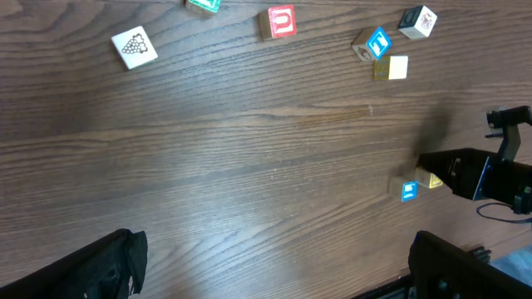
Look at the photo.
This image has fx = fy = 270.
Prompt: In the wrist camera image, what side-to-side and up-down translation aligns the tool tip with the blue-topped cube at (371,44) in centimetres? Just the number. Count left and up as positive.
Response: [-13.1, 4.3]

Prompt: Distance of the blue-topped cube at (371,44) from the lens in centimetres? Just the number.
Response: 33.6

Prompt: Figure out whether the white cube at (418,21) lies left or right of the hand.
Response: right

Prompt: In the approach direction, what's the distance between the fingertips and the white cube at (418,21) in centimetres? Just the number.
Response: 32.1

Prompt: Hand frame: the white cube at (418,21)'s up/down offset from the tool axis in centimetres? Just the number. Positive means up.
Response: 7.0

